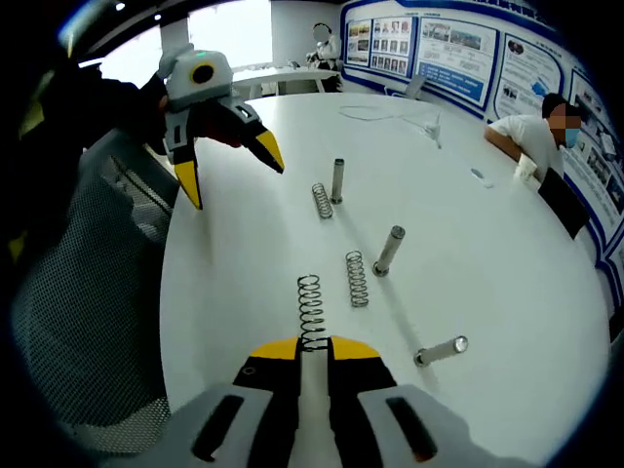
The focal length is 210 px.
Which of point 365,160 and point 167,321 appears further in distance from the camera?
point 365,160

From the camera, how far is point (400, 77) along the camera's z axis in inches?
82.27

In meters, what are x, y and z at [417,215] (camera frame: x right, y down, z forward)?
(0.134, -0.033, 0.246)

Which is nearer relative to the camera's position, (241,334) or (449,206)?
(241,334)

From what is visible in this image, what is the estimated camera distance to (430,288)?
18.1 centimetres

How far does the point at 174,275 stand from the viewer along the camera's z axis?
0.606 ft

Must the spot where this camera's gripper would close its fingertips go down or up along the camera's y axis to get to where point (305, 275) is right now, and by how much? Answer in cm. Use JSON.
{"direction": "up", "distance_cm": 2.9}

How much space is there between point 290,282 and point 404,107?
83.5 cm

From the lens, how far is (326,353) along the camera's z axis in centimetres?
14.6

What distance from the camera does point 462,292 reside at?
0.18 m

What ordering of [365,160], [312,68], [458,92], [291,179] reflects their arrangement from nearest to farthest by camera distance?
[291,179] → [365,160] → [458,92] → [312,68]

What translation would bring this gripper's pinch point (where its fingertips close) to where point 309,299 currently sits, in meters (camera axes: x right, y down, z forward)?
(-0.009, -0.010, 0.051)

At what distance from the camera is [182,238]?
0.712 feet

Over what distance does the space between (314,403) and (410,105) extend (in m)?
1.02

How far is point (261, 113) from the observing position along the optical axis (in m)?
0.51

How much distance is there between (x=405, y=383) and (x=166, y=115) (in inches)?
13.87

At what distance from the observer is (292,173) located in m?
0.30

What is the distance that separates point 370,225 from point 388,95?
3.04 meters

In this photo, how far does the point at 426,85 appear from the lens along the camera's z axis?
1755mm

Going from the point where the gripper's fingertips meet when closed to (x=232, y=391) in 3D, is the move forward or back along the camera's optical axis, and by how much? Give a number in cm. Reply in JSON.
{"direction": "back", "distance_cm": 7.6}

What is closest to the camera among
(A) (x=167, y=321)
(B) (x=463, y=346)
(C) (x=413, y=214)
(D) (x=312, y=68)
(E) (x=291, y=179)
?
(B) (x=463, y=346)

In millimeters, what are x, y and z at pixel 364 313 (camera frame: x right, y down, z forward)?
(42, 63, 168)

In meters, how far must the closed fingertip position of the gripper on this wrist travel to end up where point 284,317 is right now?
0.05

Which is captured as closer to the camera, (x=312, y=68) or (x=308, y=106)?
(x=308, y=106)

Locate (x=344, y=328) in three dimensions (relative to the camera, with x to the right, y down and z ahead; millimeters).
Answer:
(24, 73, 160)

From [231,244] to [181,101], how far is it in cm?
17.5

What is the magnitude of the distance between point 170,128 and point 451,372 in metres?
0.37
